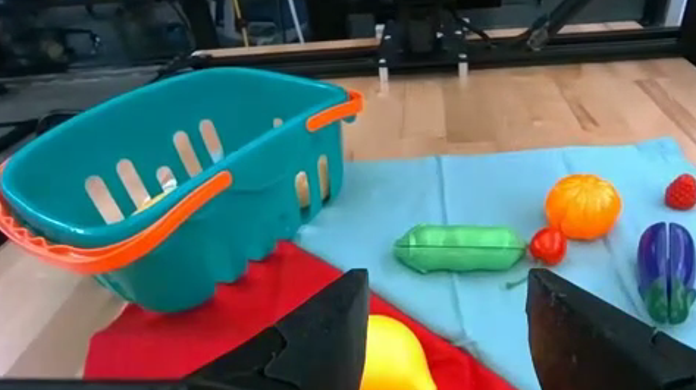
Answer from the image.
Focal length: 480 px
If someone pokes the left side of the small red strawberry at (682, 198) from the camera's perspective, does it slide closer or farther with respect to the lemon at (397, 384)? Farther.
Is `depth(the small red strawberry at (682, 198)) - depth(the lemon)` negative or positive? Positive.
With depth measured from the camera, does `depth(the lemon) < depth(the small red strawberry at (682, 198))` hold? Yes.
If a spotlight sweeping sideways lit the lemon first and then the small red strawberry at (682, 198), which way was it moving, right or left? Right.
